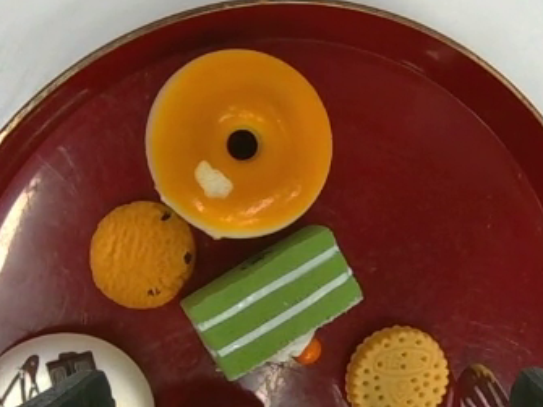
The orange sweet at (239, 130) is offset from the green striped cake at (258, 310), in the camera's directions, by 0.006 m to the left, 0.068 m up and 0.011 m back.
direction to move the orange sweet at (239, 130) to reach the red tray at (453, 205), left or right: right
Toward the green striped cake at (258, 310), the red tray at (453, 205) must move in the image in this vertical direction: down.
